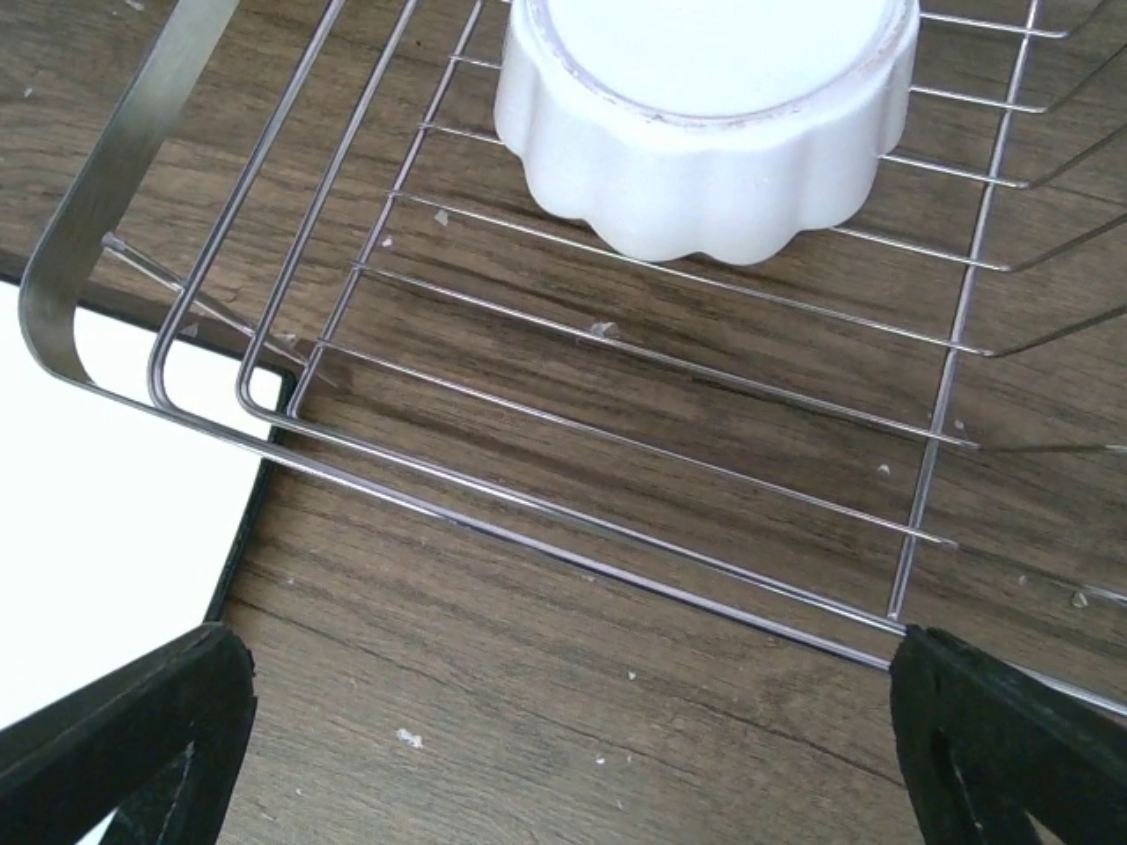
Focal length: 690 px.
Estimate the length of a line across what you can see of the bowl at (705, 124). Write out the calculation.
Physical span ≈ 13.0 cm
Edges: (497, 132), (902, 132)
Apparent span = 902 − 497 = 405 px
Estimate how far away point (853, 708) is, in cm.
21.3
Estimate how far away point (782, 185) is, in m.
0.193
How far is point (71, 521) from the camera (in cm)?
24.4
